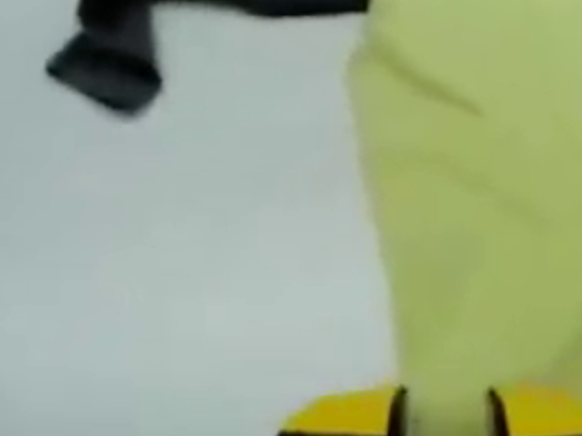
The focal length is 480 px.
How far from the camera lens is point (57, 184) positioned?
19.9 centimetres

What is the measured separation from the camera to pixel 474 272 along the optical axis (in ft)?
0.506

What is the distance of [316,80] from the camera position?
0.218 meters

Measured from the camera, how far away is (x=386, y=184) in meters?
0.180

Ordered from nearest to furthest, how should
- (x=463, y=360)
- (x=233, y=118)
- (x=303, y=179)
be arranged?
(x=463, y=360)
(x=303, y=179)
(x=233, y=118)

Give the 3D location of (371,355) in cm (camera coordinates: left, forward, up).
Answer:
(-2.3, 14.5, -4.3)

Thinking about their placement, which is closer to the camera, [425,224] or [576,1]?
[425,224]

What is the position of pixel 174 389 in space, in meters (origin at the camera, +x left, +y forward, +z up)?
(0.040, 0.146, -0.054)

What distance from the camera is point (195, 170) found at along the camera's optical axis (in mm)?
194

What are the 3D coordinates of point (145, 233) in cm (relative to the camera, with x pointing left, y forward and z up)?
(5.7, 18.0, -0.6)

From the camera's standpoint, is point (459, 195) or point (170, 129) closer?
point (459, 195)

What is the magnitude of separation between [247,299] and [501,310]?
85mm

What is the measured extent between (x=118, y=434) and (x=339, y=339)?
8.1 centimetres

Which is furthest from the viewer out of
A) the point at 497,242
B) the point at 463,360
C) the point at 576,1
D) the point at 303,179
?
the point at 576,1

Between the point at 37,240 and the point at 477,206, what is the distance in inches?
7.08

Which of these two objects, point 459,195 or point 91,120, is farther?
point 91,120

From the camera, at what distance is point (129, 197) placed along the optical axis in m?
0.190

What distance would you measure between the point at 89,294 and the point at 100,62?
0.126 metres

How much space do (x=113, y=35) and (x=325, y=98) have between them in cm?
12.6

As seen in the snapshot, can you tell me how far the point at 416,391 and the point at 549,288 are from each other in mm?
59

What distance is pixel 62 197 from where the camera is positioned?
0.637 ft

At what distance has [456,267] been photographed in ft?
0.512

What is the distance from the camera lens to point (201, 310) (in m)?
0.160
